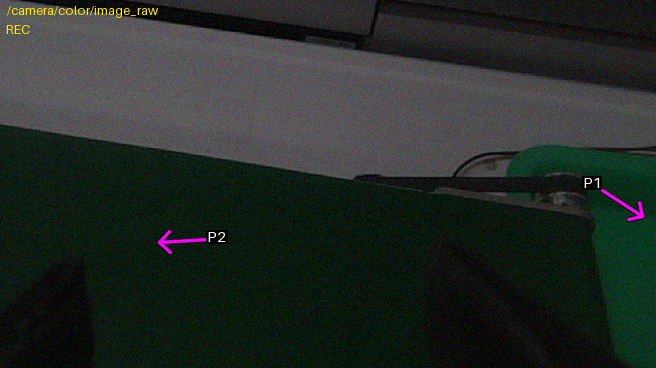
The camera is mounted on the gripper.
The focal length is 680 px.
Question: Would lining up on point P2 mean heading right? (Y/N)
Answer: N.

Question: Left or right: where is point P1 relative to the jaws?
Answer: right

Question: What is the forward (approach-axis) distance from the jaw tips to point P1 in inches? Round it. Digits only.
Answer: 11

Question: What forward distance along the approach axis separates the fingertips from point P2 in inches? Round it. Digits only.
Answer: 7

